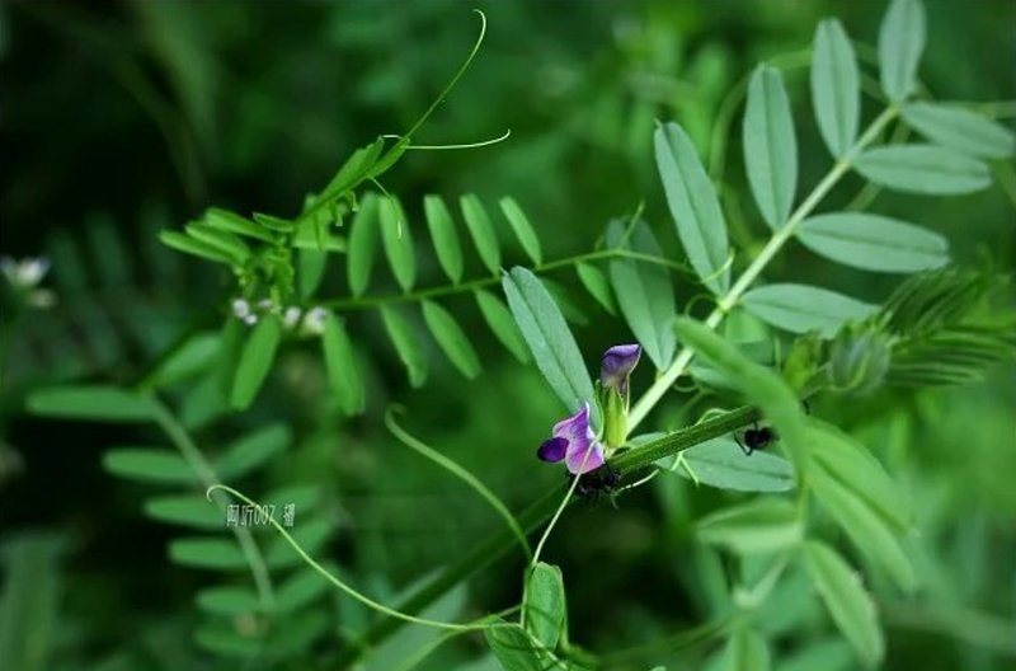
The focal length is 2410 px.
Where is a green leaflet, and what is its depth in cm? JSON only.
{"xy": [694, 206], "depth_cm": 33.6}
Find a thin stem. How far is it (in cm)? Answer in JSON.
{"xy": [758, 266], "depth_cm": 34.1}
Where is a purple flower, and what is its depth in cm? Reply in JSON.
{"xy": [574, 444], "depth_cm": 30.0}
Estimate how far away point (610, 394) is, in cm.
30.2
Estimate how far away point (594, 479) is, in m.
0.30
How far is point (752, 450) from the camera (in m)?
0.31
